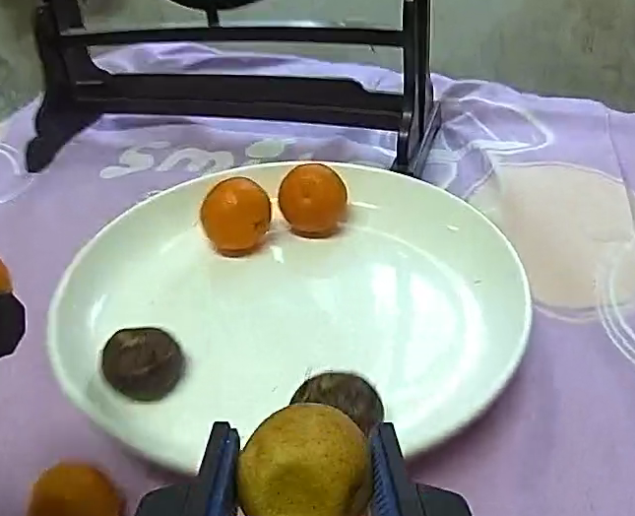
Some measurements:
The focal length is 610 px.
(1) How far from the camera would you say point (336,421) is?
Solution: 11.1 centimetres.
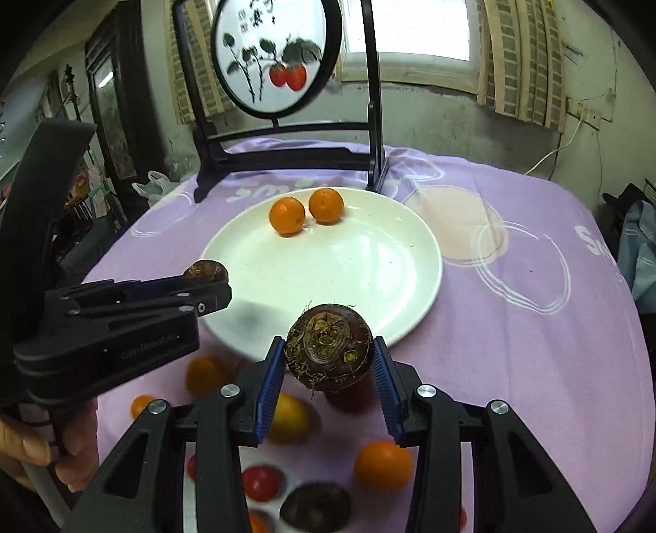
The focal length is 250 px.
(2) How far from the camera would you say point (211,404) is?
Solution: 6.5 centimetres.
